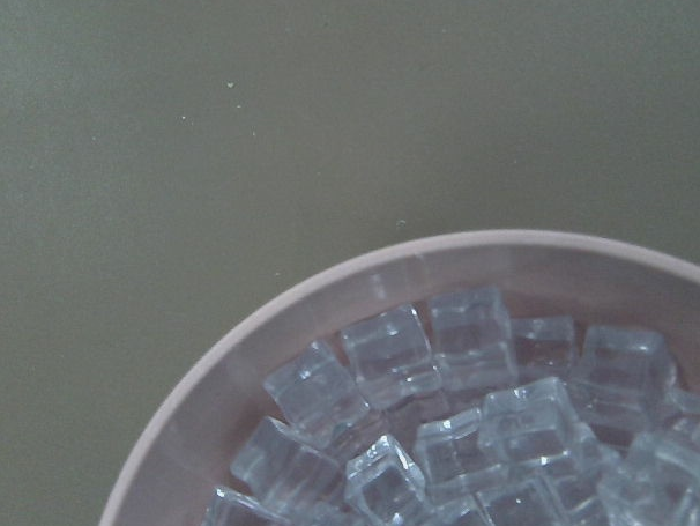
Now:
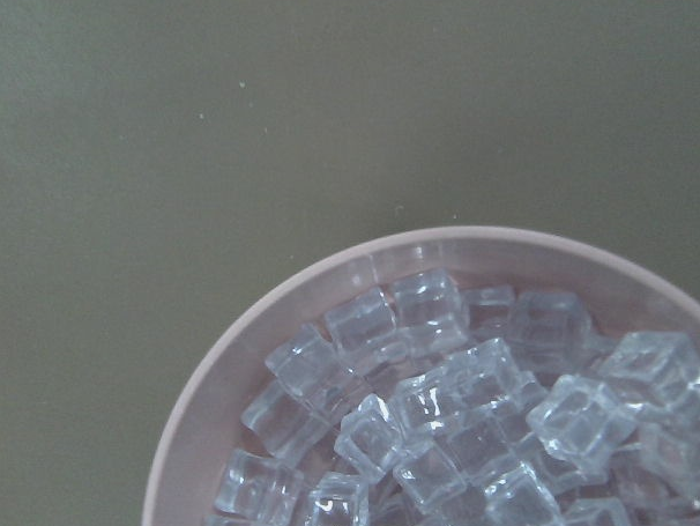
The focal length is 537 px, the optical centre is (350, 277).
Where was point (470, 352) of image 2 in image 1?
[517, 392]
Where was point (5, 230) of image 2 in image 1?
out of view
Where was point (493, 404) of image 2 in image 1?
[544, 459]
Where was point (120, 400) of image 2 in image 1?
[79, 436]
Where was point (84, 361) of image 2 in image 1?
[40, 387]
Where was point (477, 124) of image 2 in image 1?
[514, 122]
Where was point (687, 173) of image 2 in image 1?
out of view
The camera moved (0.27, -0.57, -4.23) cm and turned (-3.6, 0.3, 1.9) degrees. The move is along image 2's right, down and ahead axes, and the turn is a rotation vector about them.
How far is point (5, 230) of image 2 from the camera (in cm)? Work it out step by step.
Same point in image 1: out of view, so can't triangulate
Depth ≈ 28.6 cm
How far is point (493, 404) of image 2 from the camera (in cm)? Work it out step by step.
Same point in image 1: (544, 459)
Lens distortion: small
With the camera's turn undone = (544, 459) rotated by (3.6, -0.3, -1.9) degrees = (543, 416)
Disparity in x = 543 − 493 = 50 px
Pixels from centre = 543 − 350 = 193 px
Depth = (focal length × move right − pixels from centre × move ahead) / disparity = (537 × 0.27 − 193 × (-4.23)) / 50 = (144.99 − (-816.39)) / 50 = 961.38 / 50 = 19.2 cm
